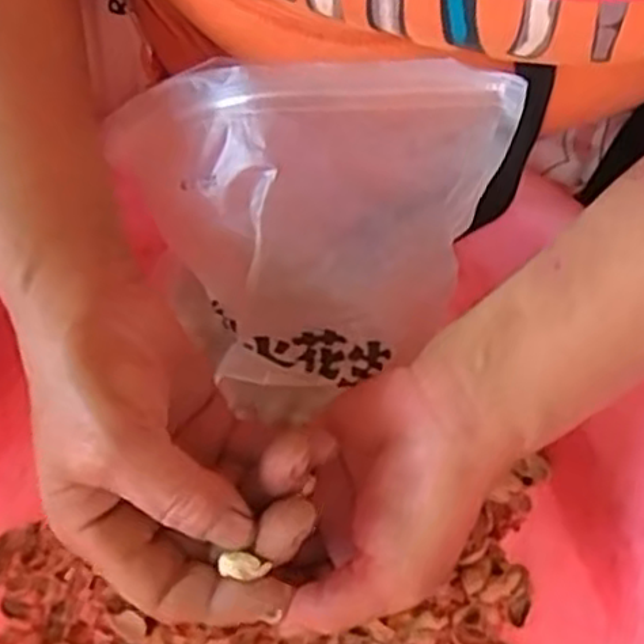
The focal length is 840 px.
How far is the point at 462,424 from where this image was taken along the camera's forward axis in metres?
0.322

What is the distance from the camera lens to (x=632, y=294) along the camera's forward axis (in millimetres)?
312

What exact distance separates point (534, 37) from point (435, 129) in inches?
2.26

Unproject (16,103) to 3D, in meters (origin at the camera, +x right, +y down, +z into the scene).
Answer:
(-0.117, -0.084, 0.313)

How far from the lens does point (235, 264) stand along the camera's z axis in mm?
339

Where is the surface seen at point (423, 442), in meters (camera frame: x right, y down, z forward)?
(0.038, 0.043, 0.327)

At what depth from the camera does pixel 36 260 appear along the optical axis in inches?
11.71

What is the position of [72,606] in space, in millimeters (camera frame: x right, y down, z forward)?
(-113, 125, 400)

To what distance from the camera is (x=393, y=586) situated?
32.1cm

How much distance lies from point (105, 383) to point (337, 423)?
4.66 inches

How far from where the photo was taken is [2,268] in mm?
304

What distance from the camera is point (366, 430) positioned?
0.352 m

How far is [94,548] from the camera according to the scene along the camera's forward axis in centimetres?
29.8

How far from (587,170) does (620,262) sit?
94 mm

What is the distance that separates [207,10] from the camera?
0.351 meters

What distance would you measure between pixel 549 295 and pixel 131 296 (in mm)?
159

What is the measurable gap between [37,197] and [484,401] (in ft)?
0.594

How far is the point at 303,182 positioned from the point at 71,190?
0.293 feet
